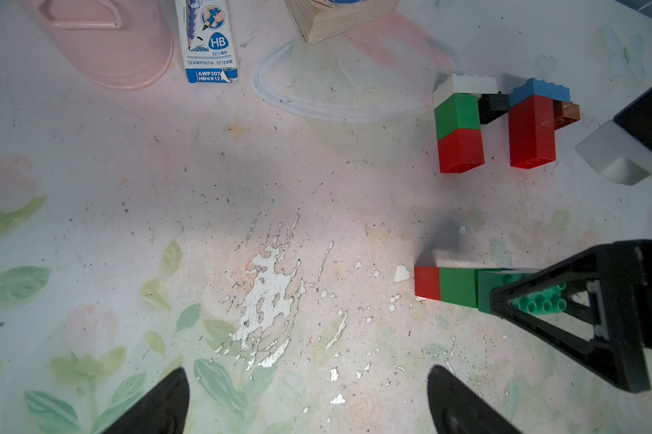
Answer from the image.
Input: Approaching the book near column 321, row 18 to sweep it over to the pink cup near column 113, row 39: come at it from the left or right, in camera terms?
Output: Right.
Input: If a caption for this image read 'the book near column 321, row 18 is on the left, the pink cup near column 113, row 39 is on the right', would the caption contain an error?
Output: Yes.
